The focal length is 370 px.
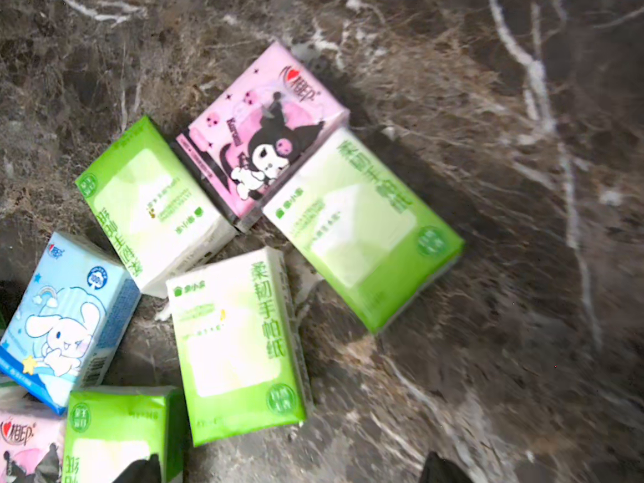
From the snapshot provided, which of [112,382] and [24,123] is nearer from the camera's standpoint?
[112,382]

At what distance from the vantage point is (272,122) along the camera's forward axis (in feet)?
0.583

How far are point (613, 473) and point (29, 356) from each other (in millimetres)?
267

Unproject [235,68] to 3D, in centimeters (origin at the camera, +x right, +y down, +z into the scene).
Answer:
(-5.2, -9.4, 22.0)

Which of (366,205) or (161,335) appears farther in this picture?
(161,335)

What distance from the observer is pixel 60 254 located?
18.2 centimetres

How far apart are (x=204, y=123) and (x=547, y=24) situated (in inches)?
6.85

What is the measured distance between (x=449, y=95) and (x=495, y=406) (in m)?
0.140

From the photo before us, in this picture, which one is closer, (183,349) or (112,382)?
(183,349)

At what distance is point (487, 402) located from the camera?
16.9 centimetres

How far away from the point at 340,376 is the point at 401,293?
54 mm

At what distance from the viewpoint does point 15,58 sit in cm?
24.5

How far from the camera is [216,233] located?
0.182 metres

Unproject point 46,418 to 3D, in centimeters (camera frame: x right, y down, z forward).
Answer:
(-13.5, 8.1, 16.7)

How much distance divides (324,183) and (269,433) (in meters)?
0.115

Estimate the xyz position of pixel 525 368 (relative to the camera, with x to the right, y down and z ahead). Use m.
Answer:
(0.087, 0.052, 0.170)

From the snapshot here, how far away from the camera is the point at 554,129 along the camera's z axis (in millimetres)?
189

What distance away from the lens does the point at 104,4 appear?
0.243m

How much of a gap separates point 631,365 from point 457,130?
0.120m

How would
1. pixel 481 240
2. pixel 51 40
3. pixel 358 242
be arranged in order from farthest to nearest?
pixel 51 40 > pixel 481 240 > pixel 358 242

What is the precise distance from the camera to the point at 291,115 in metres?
0.177

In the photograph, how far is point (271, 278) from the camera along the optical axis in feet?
0.541

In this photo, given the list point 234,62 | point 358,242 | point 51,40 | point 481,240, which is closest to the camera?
point 358,242
